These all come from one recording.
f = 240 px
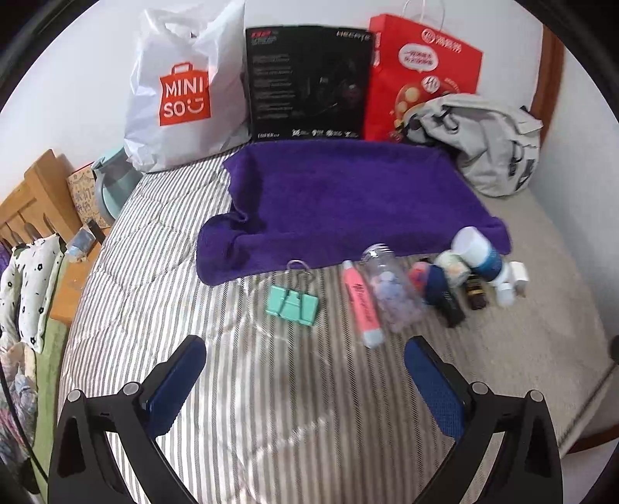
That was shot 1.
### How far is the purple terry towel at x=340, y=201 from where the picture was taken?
0.293 m.

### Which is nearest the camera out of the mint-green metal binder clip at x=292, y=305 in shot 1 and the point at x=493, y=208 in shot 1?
The mint-green metal binder clip at x=292, y=305 in shot 1.

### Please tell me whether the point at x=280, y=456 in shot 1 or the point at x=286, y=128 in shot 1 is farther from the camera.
The point at x=286, y=128 in shot 1.

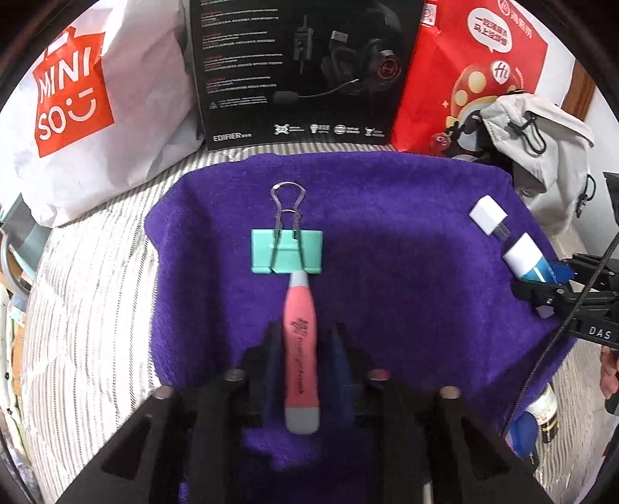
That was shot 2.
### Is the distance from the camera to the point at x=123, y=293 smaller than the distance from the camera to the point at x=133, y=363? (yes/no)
No.

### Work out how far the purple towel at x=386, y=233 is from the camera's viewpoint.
0.170 m.

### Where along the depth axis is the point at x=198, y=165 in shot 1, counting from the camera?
0.370 m.

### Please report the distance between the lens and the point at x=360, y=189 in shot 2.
0.181 m.

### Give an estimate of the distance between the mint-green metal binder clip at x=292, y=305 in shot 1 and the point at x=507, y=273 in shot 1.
0.247 m.

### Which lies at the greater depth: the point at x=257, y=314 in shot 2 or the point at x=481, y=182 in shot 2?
The point at x=481, y=182 in shot 2.

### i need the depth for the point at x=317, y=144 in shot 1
0.334 m.

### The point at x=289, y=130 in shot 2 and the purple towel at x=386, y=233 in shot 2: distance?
0.150 m.

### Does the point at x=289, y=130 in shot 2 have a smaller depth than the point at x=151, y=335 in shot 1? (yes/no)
No.

